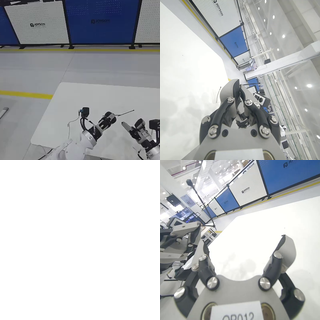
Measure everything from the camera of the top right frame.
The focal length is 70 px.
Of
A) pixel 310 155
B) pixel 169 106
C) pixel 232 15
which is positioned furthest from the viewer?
pixel 310 155

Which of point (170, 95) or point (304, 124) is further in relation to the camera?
point (304, 124)

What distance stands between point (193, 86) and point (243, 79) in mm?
4184

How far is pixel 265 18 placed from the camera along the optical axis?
527.9 centimetres

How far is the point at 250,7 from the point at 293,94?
7.370m

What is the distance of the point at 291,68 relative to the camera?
410.6cm

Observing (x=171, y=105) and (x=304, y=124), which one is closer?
(x=171, y=105)

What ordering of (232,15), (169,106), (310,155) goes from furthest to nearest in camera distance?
1. (310,155)
2. (232,15)
3. (169,106)

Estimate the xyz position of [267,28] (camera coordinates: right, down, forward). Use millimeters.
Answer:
(2034, -3801, 5289)

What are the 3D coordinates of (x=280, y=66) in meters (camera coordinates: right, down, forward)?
(2.247, -0.731, 3.852)

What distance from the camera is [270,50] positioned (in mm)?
5034

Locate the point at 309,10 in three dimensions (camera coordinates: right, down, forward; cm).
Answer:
(264.7, -266.6, 259.8)

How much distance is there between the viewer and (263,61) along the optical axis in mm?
5503

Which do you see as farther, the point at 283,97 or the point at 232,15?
the point at 283,97

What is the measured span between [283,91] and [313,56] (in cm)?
276.8

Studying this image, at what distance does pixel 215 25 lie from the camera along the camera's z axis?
6.096 ft

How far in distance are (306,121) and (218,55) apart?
5.793m

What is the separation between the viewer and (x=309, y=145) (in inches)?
139.96

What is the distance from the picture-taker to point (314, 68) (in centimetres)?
295.2

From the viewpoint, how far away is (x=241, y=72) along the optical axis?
14.809 feet

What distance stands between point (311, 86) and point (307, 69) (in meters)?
0.852

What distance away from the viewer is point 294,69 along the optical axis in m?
4.001

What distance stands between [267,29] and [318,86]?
4.804m
